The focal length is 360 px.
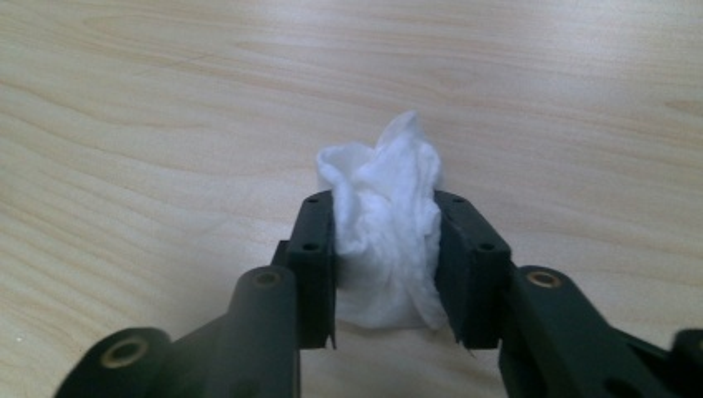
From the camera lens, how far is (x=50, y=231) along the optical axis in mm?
141

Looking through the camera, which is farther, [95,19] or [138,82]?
[95,19]

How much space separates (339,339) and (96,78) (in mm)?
171

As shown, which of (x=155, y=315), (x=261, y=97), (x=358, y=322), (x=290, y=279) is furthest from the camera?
(x=261, y=97)

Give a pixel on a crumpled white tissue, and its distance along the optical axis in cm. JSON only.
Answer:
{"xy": [385, 216], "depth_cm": 9.1}

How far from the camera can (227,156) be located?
145mm

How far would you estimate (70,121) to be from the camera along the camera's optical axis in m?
0.165

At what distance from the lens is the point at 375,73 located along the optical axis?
0.153 metres

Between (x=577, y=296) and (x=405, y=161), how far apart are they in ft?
0.166

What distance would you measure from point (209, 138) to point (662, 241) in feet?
0.538

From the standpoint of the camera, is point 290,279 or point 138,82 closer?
point 290,279

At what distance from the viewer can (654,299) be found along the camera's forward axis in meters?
0.104

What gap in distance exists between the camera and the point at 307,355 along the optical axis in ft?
0.360

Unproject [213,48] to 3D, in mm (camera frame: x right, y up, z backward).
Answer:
(-66, 72, -173)

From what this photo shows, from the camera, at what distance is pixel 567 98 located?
0.445 ft

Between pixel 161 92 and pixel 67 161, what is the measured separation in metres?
0.050

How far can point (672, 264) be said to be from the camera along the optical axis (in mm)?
107

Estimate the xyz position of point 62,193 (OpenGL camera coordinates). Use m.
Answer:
(-0.119, 0.002, -0.148)
